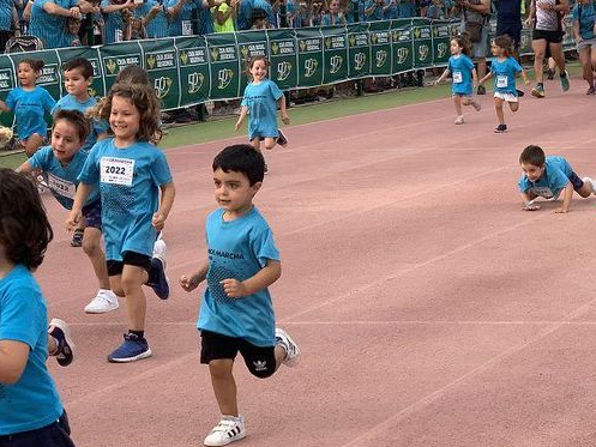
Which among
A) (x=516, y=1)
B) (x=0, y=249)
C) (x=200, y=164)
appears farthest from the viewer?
(x=516, y=1)

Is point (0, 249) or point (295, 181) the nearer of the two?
point (0, 249)

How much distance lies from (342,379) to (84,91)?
436 centimetres

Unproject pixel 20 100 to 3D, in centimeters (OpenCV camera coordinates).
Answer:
(-291, -130, 1585)

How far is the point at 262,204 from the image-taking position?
1548cm

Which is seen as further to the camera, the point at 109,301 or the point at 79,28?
the point at 79,28

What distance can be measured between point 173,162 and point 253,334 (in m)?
12.1

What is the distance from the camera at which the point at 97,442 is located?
7447mm

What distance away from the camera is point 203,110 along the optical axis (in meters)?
24.8

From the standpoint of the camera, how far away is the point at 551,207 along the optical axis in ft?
47.9

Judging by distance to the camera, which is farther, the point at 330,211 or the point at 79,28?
the point at 79,28

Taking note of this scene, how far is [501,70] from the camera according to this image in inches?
875

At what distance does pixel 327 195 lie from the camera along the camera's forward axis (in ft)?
52.1

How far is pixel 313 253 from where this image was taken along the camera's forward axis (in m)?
12.5

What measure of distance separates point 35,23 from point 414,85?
1158cm

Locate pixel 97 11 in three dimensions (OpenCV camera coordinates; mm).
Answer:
(-2951, -3128, 22233)

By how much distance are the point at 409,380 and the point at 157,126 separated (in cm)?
228

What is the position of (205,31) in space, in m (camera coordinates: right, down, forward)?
(-1.55, -3.23, 25.35)

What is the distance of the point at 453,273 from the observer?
11.4 m

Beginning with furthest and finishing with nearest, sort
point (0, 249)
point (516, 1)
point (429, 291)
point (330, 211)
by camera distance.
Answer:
1. point (516, 1)
2. point (330, 211)
3. point (429, 291)
4. point (0, 249)

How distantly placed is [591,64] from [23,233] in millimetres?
24399

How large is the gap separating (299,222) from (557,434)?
7.14m

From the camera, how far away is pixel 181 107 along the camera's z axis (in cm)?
2369
